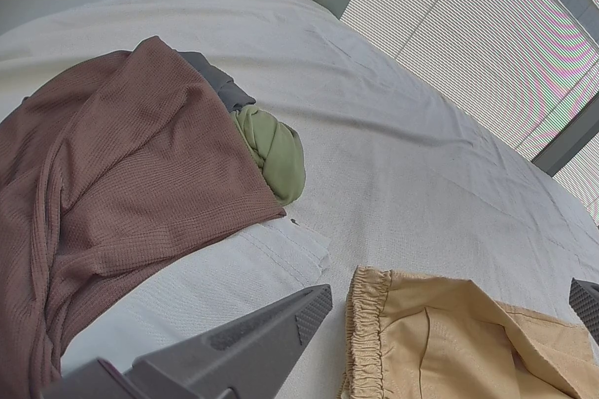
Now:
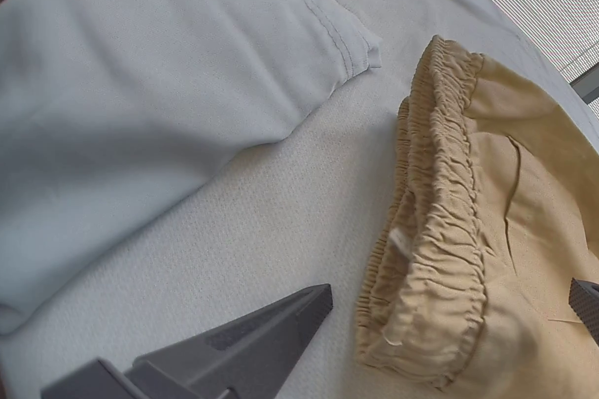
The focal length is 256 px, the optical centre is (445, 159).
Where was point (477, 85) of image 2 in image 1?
[388, 297]
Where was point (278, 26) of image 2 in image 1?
[260, 288]
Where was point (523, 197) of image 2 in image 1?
[432, 356]
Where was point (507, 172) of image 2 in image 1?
[419, 341]
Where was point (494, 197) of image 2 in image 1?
[409, 358]
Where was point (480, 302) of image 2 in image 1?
out of view
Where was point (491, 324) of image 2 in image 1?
out of view
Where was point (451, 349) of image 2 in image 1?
out of view
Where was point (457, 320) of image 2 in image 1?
out of view
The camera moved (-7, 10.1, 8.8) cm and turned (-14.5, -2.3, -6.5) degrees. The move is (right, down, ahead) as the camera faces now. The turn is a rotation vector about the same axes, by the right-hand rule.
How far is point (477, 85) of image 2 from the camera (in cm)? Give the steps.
In image 1: (388, 297)
Lens distortion: too large to triangulate
Depth by eye ~ 14.2 cm
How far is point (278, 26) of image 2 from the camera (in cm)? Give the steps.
In image 1: (260, 288)
Lens distortion: too large to triangulate
Depth by eye ~ 9.5 cm
